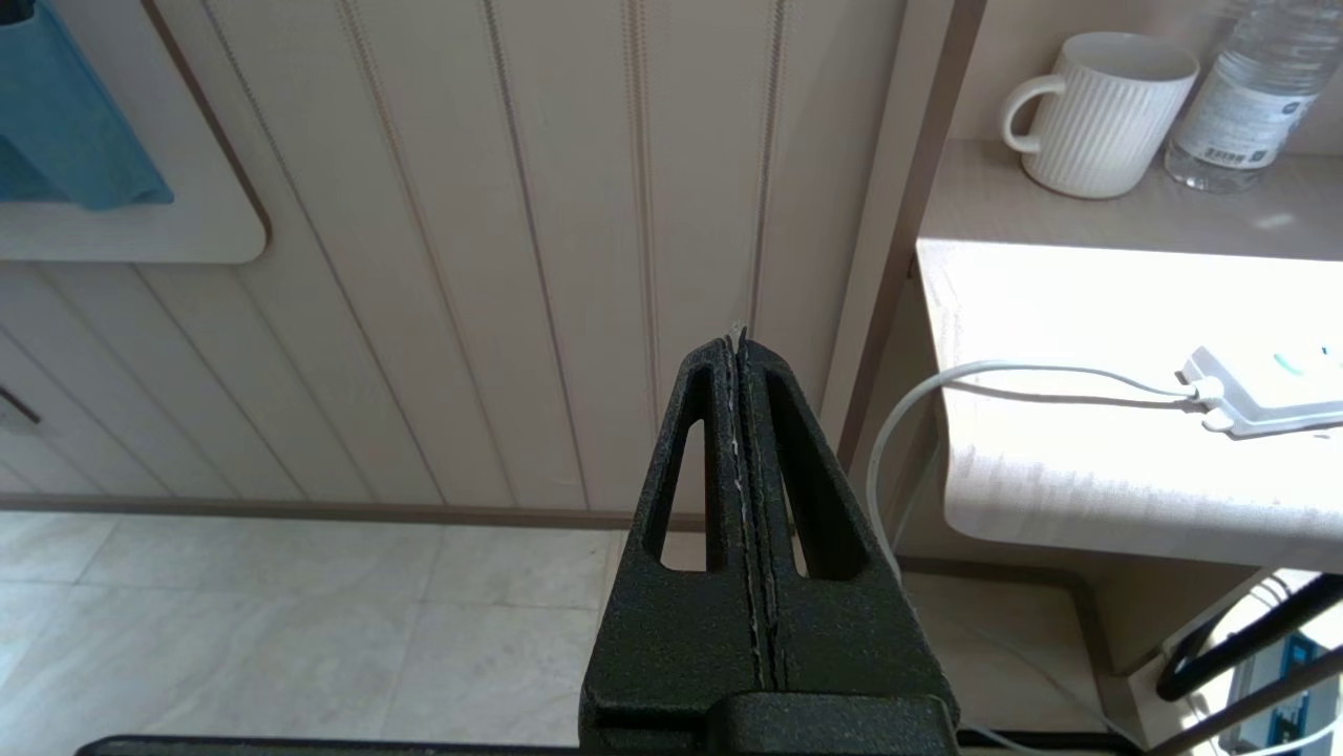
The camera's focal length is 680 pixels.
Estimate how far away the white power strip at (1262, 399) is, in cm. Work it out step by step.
True size ≈ 4.9 cm
Endpoints: (1261, 347), (1263, 434)
Size in the image = sqrt((1263 - 1261)^2 + (434 - 347)^2) = 87 px
Distance from the camera = focal length * true size / size in the image = 680 * 4.9 / 87 = 38.3 cm
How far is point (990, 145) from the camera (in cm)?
59.2
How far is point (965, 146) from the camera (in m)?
0.591
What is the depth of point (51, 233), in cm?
74.2
